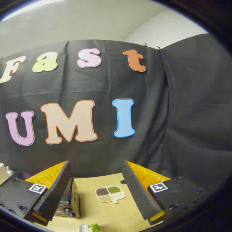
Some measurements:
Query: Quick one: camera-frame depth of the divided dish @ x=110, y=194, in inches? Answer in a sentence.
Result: From the viewpoint of this photo, the divided dish @ x=110, y=194 is 17.4 in away.
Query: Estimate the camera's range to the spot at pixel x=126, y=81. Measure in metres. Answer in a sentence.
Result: The distance between the lens and the spot at pixel x=126, y=81 is 0.784 m.
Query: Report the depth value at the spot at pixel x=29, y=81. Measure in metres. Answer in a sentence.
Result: The spot at pixel x=29, y=81 sits 0.556 m from the camera.
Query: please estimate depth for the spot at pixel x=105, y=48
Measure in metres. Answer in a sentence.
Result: Measured from the camera, the spot at pixel x=105, y=48 is 0.752 m away.
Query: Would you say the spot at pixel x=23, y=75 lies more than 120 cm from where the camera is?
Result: No.
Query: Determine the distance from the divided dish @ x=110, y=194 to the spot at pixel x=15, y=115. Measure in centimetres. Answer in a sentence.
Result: The spot at pixel x=15, y=115 lies at a distance from the divided dish @ x=110, y=194 of about 90.0 cm.
